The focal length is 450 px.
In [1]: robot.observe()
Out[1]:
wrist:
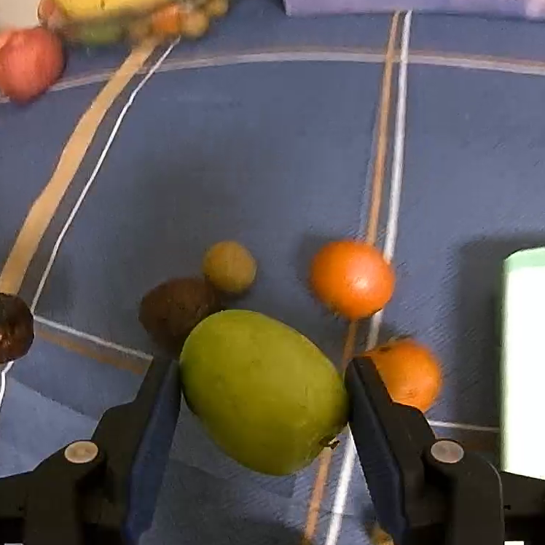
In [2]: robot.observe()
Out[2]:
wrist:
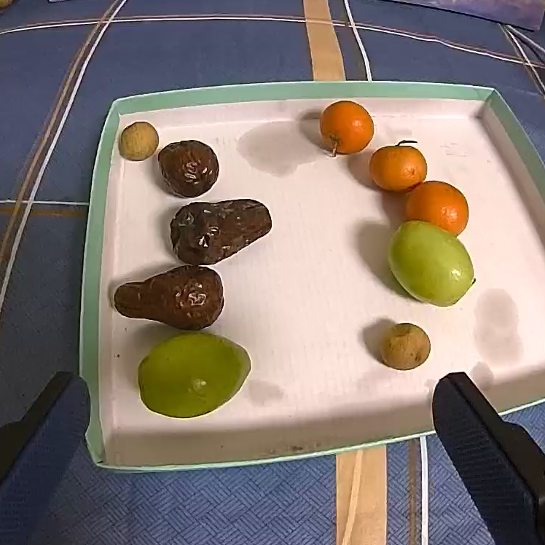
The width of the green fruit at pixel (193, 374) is 2.0 inches.
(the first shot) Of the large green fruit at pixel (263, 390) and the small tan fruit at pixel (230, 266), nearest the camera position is the large green fruit.
